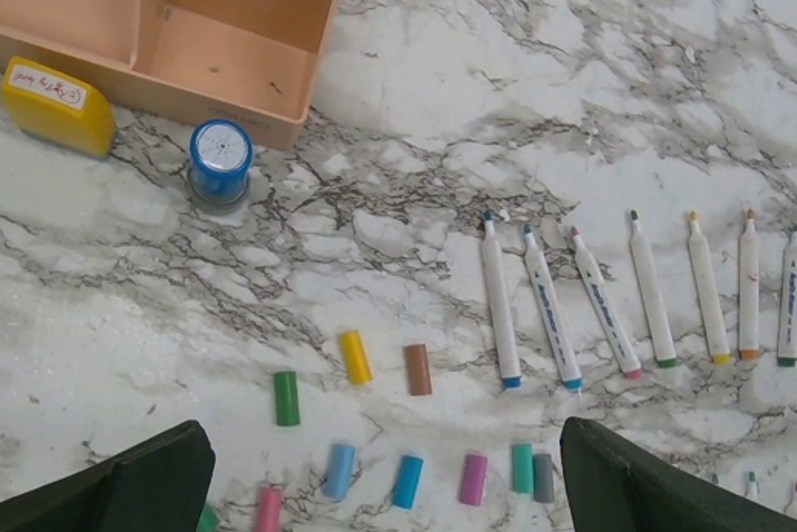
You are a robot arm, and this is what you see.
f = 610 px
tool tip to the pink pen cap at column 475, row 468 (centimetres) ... 23
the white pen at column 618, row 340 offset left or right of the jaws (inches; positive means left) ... -6
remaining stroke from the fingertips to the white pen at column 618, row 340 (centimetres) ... 19
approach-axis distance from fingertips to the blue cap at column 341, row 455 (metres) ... 0.10
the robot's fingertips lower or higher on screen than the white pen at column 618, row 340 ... lower
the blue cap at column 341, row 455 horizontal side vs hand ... left
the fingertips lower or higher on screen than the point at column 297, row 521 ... higher
